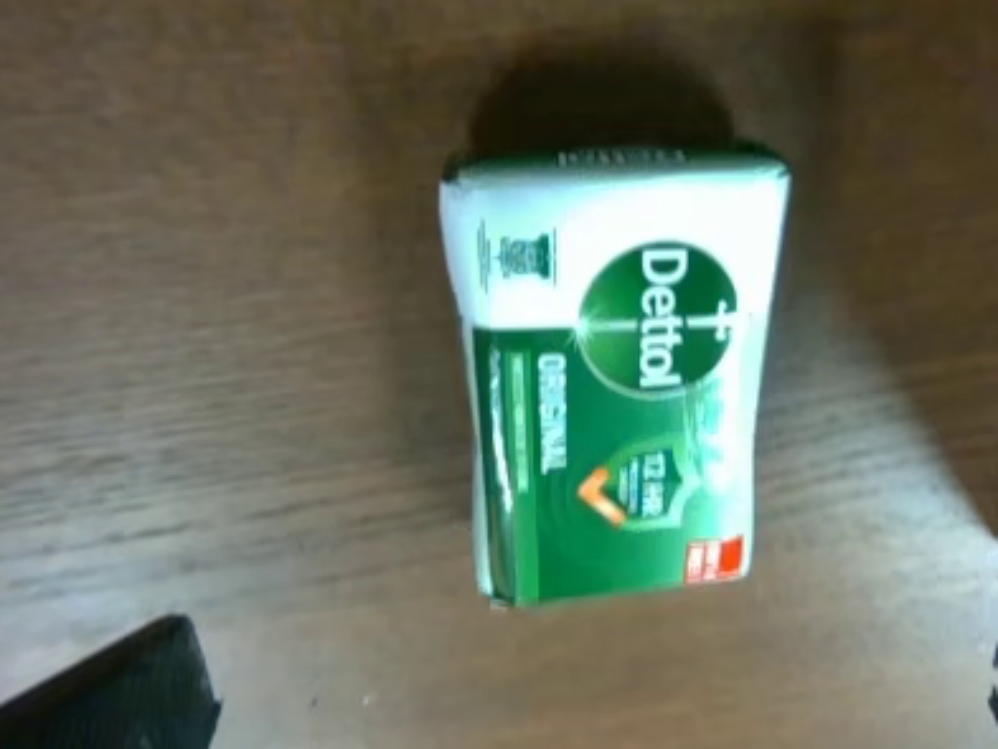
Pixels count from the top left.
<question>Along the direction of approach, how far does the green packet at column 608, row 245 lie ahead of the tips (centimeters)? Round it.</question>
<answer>6 cm</answer>
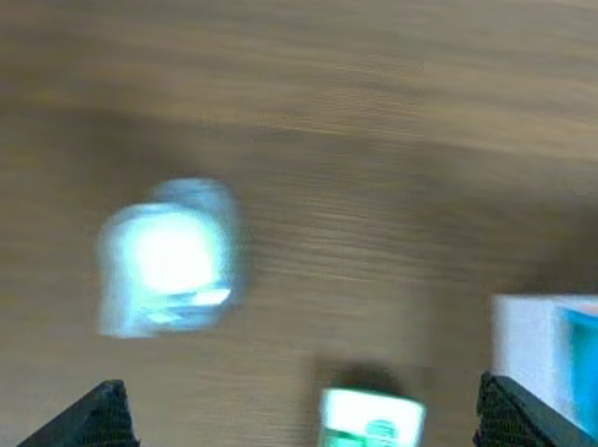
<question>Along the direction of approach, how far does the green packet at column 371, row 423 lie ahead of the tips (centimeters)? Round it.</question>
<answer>20 cm</answer>
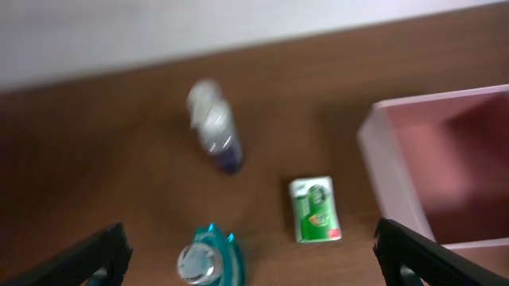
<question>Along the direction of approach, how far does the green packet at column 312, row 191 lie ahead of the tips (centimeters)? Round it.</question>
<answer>23 cm</answer>
